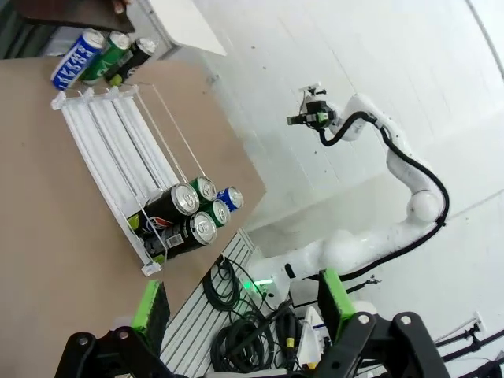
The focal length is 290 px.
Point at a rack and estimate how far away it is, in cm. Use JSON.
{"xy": [130, 168], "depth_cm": 55.1}
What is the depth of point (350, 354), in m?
0.08
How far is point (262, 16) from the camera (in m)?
1.78
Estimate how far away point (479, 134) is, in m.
1.55
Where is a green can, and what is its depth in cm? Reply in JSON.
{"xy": [217, 210], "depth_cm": 52.4}
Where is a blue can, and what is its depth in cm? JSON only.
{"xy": [231, 196], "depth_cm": 58.8}
